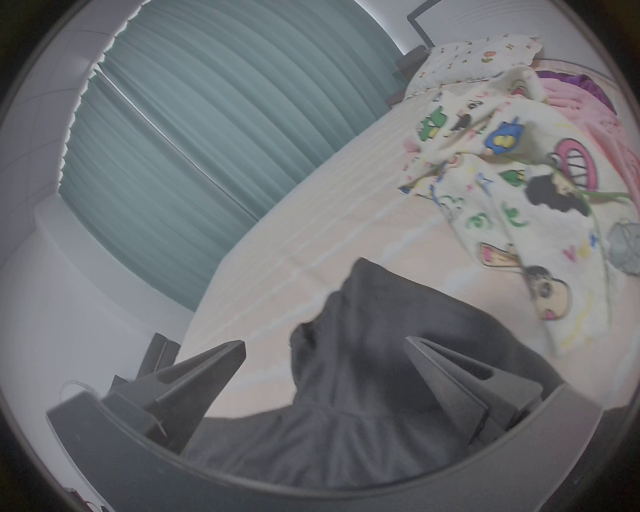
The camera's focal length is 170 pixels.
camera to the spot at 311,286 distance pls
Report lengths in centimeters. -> ~24.2 cm.
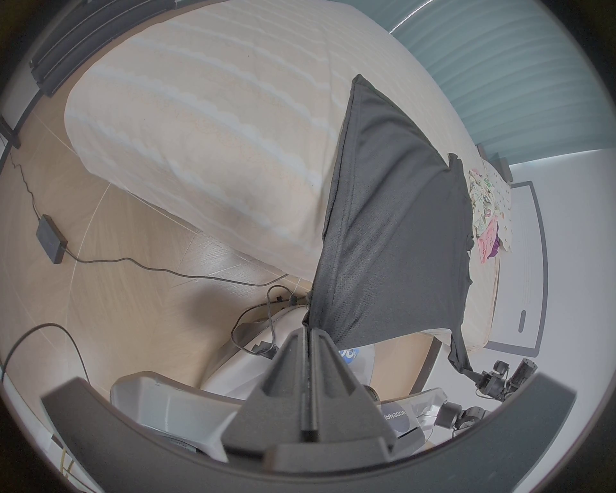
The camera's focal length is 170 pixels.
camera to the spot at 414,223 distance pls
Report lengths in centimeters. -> ~25.1 cm.
